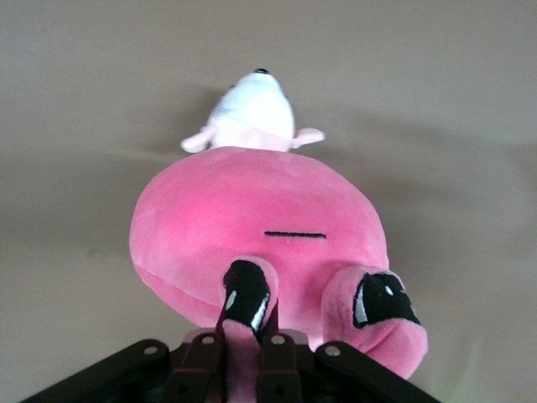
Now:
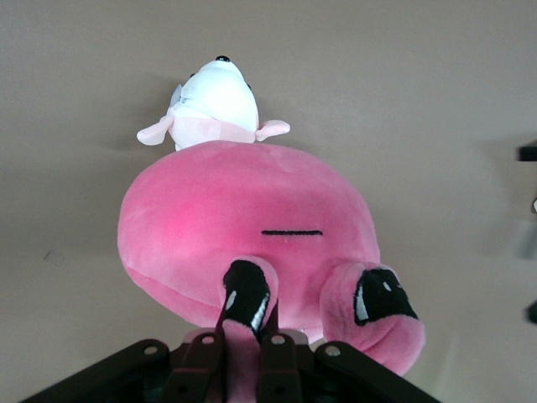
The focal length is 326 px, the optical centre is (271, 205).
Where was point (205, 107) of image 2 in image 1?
[245, 117]
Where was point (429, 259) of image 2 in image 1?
[452, 262]
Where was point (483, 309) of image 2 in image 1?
[507, 312]
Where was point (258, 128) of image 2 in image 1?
[294, 137]
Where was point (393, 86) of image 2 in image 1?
[421, 91]
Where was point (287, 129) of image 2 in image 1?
[320, 137]
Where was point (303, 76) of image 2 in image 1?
[332, 83]
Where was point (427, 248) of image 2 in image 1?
[451, 251]
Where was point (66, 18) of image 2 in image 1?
[114, 33]
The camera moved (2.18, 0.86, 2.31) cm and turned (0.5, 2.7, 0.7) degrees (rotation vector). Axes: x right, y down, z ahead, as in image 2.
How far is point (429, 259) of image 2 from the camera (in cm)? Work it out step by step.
Match in image 1: (452, 262)
Lens distortion: small
Corrected for the turn = (452, 262) rotated by (-0.5, -2.7, -0.7) degrees = (433, 261)
Parallax in x = 433 − 429 = 4 px, too small to triangulate
Depth ≈ 65.7 cm
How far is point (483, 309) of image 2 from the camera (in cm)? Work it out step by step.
Match in image 1: (507, 312)
Lens distortion: small
Corrected for the turn = (507, 312) rotated by (-0.5, -2.7, -0.7) degrees = (486, 309)
Parallax in x = 486 − 483 = 3 px, too small to triangulate
Depth ≈ 72.8 cm
